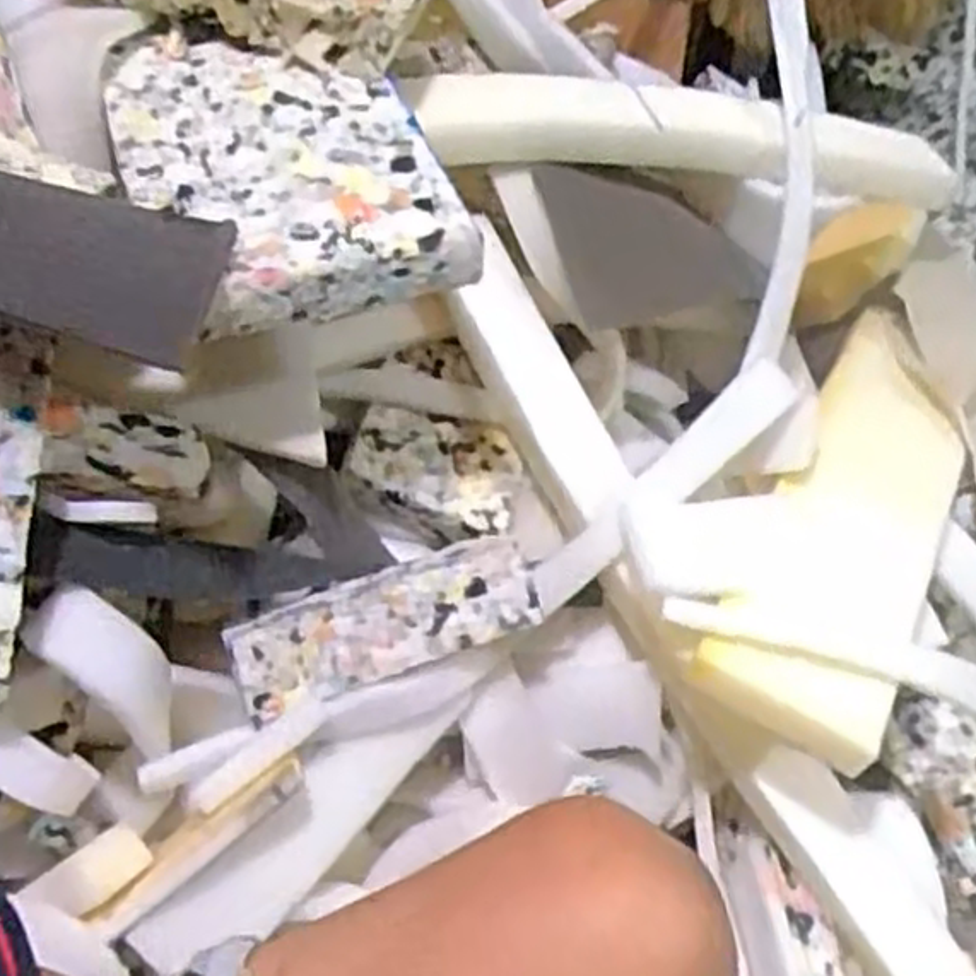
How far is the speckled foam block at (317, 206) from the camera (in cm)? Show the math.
Opposite edges: (123, 190), (457, 190)
True span ≈ 18.6 cm
Apparent span = 457 − 123 = 334 px
Focal length ≈ 1170 px
Distance from the camera = focal length × true span ÷ apparent span = 1170 × 18.6 ÷ 334 = 65.2 cm
